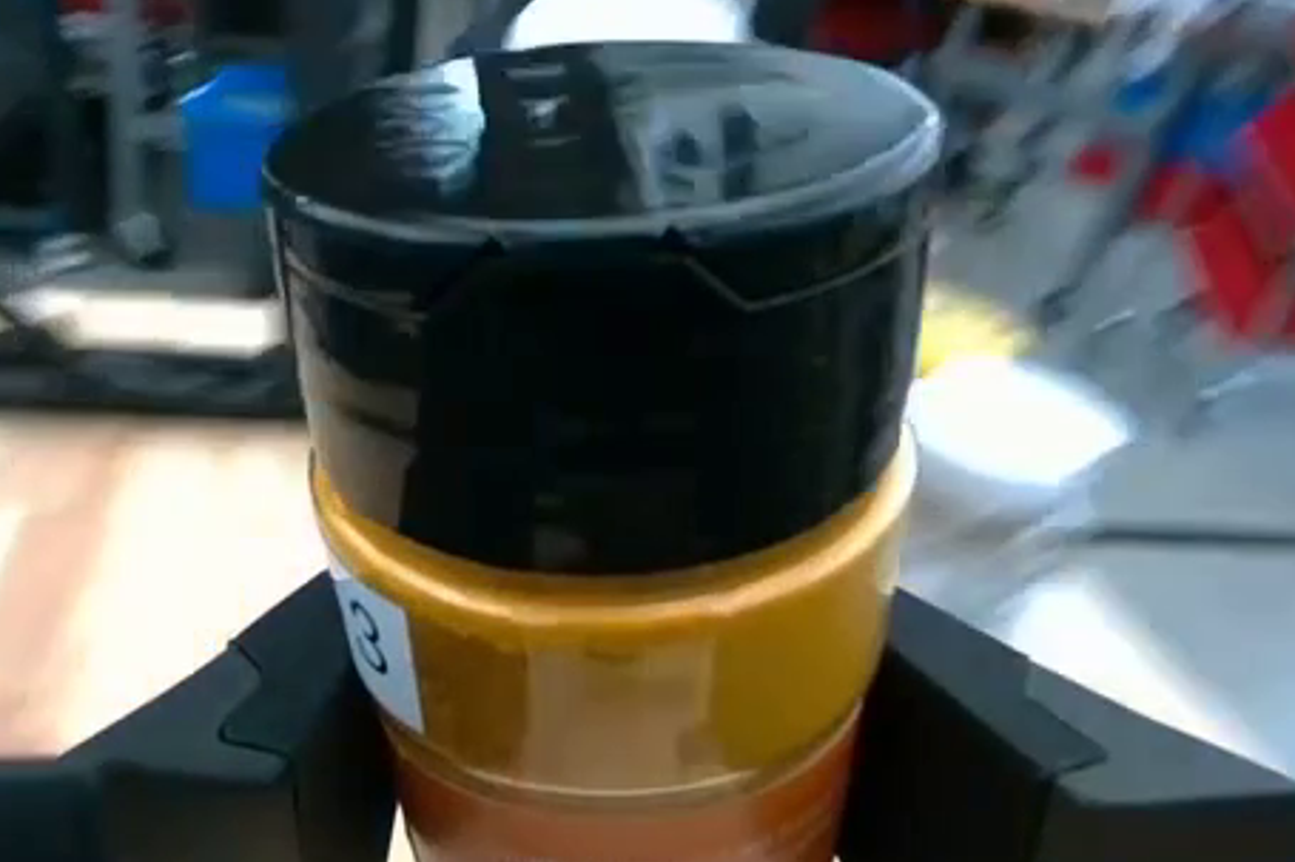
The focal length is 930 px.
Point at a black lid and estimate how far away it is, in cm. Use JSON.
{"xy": [599, 237], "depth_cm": 4.9}
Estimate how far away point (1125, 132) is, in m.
3.07
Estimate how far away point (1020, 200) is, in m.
4.27
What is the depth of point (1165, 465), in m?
2.40
